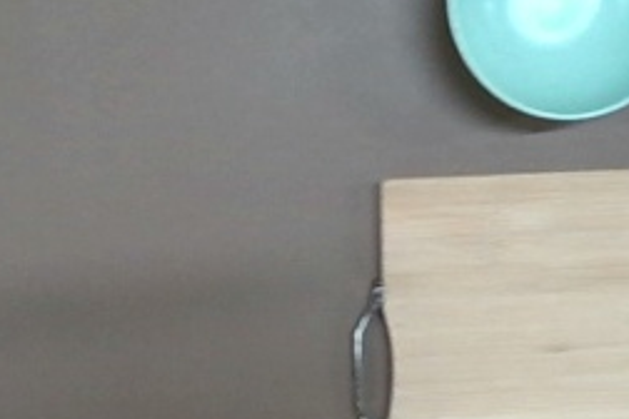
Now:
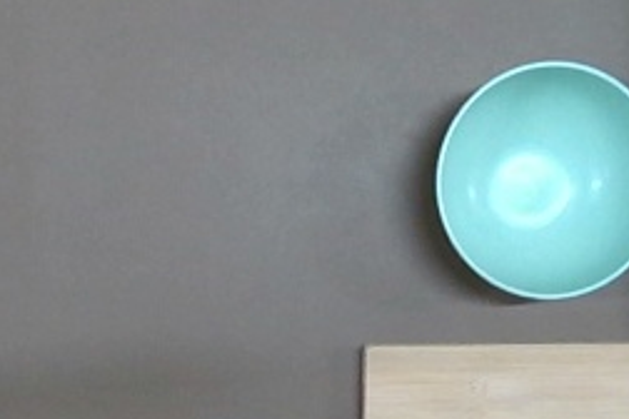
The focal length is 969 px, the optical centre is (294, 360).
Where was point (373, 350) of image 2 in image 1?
[390, 184]
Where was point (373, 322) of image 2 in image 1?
[389, 154]
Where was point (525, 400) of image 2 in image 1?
[550, 231]
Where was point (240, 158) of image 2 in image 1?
out of view
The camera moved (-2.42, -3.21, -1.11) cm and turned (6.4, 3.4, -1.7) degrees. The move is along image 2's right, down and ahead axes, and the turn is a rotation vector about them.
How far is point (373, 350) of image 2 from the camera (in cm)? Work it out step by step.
Same point in image 1: (390, 184)
Lens distortion: small
Corrected for the turn = (390, 184) rotated by (-6.4, -3.4, 1.7) degrees = (335, 297)
Shift in y = 297 - 350 = -53 px
Pixels from centre = 297 - 360 = -63 px
Depth = (focal length * move down - pixels from centre * move ahead) / shift = (969 * (-3.21) - (-63) * (-1.11)) / (-53) = (-3110.49 - 69.93) / (-53) = -3180.42 / (-53) = 60.0 cm
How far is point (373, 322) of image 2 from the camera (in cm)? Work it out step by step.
Same point in image 1: (389, 154)
Lens distortion: small
Corrected for the turn = (389, 154) rotated by (-6.4, -3.4, 1.7) degrees = (334, 268)
Shift in y = 268 - 322 = -54 px
Pixels from centre = 268 - 360 = -92 px
Depth = (focal length * move down - pixels from centre * move ahead) / shift = (969 * (-3.21) - (-92) * (-1.11)) / (-54) = (-3110.49 - 102.12) / (-54) = -3212.61 / (-54) = 59.5 cm
